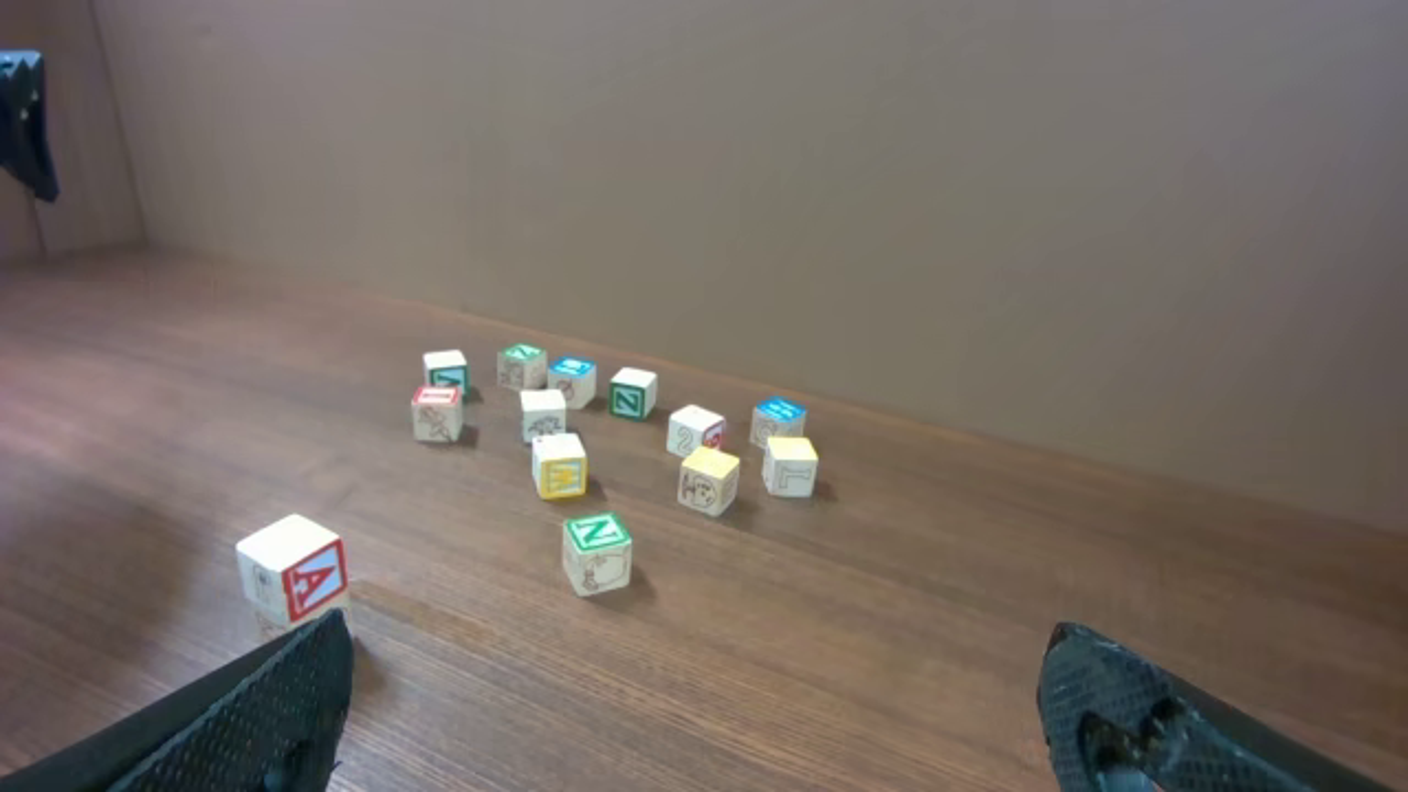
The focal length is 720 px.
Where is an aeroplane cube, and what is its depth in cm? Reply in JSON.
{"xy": [595, 535], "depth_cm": 37.9}
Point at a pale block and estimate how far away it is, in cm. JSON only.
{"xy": [788, 460], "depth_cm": 47.7}
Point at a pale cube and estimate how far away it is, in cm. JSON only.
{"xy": [559, 454], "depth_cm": 45.3}
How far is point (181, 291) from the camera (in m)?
0.752
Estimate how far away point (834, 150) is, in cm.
56.9
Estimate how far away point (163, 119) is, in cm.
83.8
